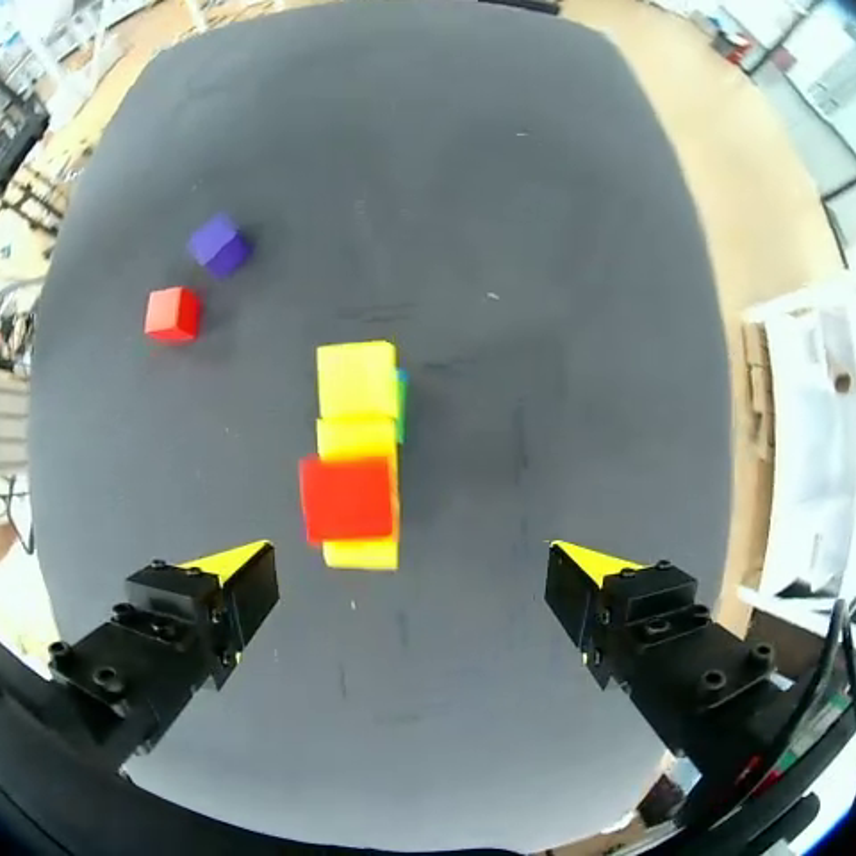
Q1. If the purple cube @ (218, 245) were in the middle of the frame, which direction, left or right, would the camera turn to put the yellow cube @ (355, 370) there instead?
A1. right

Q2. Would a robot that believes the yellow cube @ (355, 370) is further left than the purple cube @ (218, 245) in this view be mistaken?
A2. yes

